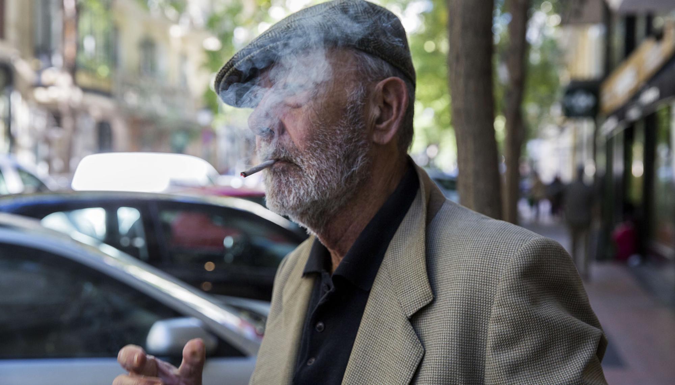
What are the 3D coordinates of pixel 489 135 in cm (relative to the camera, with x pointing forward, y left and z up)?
(308, -71, 27)

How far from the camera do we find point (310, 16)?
163 centimetres

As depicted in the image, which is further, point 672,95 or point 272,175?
point 672,95

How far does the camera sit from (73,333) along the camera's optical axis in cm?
302

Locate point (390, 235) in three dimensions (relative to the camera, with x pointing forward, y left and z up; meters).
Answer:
(1.69, -0.14, -0.11)

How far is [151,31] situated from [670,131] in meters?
25.4

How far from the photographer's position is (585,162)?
77.9 ft

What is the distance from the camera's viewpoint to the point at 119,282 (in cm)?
297

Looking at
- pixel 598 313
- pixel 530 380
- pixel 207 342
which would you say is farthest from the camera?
pixel 598 313

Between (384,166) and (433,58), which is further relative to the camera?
(433,58)

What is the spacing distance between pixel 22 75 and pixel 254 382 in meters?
21.6

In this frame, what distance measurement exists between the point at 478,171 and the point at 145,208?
8.51ft

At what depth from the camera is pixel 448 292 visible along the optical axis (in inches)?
56.9

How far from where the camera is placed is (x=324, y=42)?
1640 mm

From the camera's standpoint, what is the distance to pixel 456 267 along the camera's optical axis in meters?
1.47

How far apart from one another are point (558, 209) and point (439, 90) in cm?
701

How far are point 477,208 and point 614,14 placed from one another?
1414cm

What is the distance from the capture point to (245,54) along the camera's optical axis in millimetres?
1688

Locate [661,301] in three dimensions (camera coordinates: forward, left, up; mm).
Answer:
(8586, -4218, -1420)

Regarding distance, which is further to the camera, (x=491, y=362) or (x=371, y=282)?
(x=371, y=282)

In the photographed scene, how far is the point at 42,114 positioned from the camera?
21797 mm

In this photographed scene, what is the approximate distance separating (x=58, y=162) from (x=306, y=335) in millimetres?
22182

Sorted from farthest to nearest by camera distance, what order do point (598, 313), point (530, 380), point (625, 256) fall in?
point (625, 256), point (598, 313), point (530, 380)
